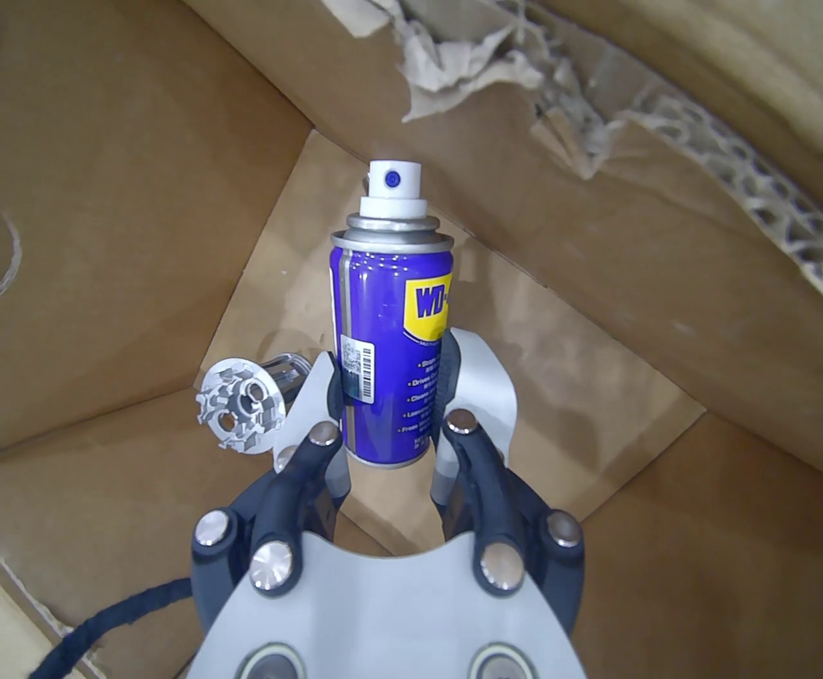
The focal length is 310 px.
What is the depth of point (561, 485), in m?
0.19
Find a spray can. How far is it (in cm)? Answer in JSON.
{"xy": [393, 262], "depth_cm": 9.1}
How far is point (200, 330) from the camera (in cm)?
21.8
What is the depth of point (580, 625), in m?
0.15
